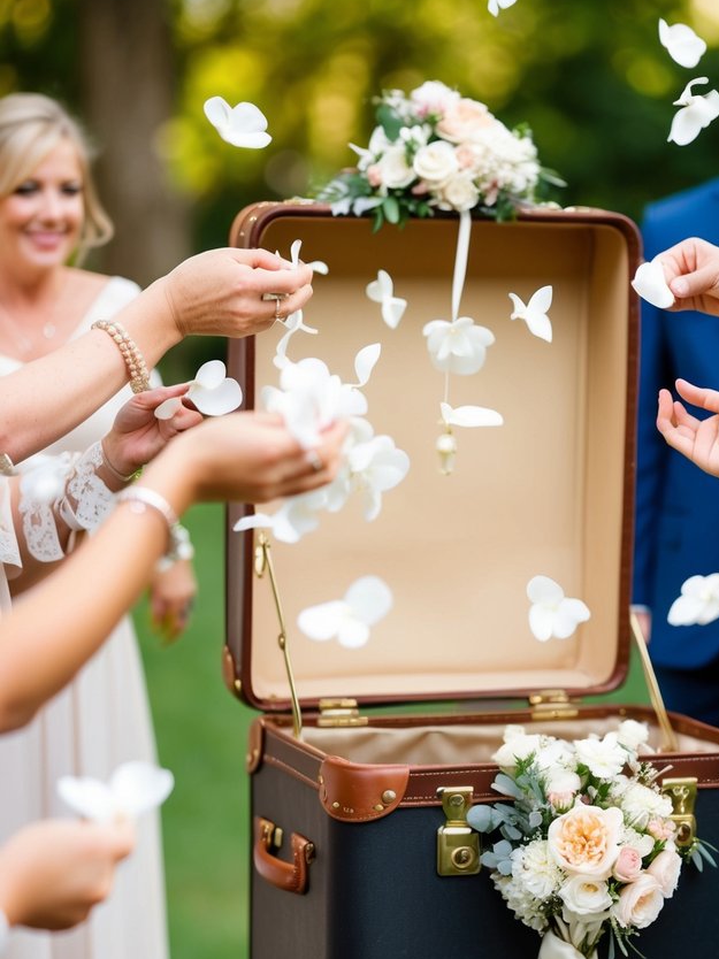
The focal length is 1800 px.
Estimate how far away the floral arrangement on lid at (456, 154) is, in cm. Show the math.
Endpoints: (327, 183), (563, 182)
Actual size ≈ 32.3 cm
Size in pixels = sqrt((563 - 327)^2 + (183 - 182)^2) = 236 px
Depth = focal length * actual size / size in pixels = 1800 * 32.3 / 236 = 246.4 cm
